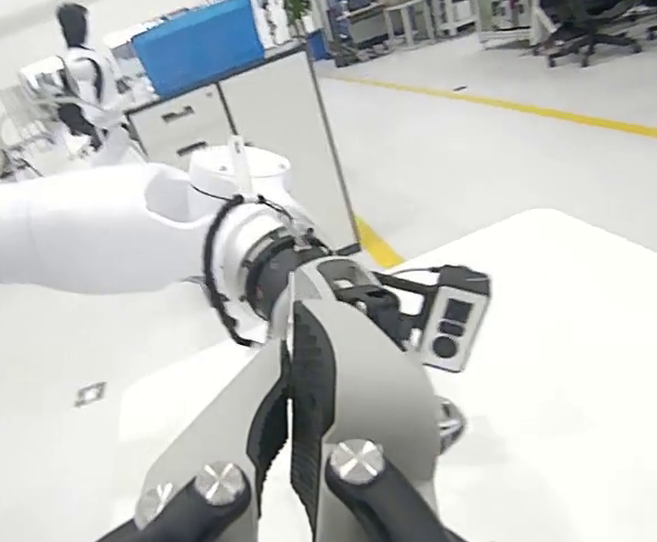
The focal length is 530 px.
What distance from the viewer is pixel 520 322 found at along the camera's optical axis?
52.4cm

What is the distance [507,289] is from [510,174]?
2.452 metres

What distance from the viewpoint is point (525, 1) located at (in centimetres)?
501.3

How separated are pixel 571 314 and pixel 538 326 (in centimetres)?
3.3

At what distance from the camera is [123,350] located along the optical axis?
246.3 cm

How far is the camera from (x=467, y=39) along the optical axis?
258.95 inches

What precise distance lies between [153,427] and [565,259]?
482 mm

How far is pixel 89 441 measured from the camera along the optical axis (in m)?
1.898

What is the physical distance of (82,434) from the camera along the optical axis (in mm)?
1949

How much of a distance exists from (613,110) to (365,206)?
1.456 m

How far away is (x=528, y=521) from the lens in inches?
13.37

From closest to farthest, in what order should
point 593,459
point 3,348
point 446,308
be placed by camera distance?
point 446,308
point 593,459
point 3,348

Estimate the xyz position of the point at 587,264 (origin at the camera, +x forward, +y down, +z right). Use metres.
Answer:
(0.575, -0.006, 0.269)

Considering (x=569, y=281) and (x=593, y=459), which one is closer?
(x=593, y=459)

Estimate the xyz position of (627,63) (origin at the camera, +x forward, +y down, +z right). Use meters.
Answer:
(3.917, -1.397, 2.035)

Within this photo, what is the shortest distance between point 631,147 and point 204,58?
199.6 centimetres

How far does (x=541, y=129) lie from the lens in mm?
3306

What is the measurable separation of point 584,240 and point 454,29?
6.404m

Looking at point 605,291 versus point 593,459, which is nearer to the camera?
point 593,459

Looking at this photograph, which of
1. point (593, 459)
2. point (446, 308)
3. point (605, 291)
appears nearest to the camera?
point (446, 308)

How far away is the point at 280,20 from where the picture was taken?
669.0 cm

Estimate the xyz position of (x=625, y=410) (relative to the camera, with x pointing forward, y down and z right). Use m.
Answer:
(0.398, 0.102, 0.220)
